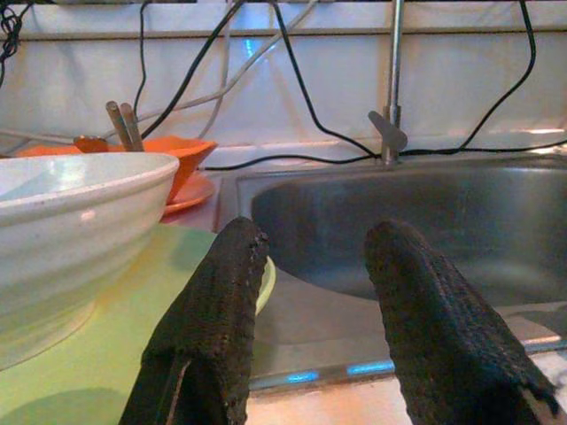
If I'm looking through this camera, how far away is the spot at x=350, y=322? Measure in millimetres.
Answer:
It's about 159 mm away.
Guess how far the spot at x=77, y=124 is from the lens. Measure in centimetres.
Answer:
51.0 cm, roughly.
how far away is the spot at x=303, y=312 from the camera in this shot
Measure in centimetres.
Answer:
Around 16.9 cm.
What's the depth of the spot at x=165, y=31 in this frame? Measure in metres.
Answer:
Maybe 0.478 m.
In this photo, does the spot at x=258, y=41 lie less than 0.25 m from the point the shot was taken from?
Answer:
Nope.
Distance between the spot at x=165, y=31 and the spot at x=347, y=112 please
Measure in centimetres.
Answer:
28.8 cm
